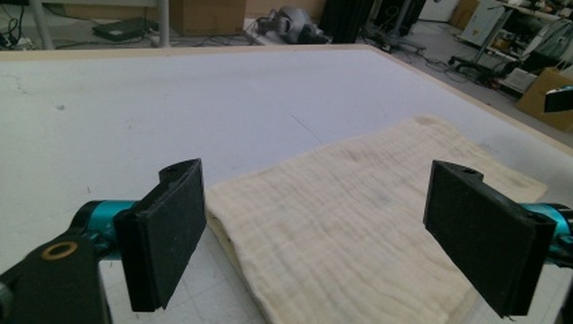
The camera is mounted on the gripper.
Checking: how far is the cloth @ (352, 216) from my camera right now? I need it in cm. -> 21.1 centimeters
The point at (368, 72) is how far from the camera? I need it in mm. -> 466 millimeters
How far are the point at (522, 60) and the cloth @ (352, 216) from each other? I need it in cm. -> 384.2 centimeters
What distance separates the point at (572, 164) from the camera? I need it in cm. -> 36.8 centimeters
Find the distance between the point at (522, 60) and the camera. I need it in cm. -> 301.1 centimeters
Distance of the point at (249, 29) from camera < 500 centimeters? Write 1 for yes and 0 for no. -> 1
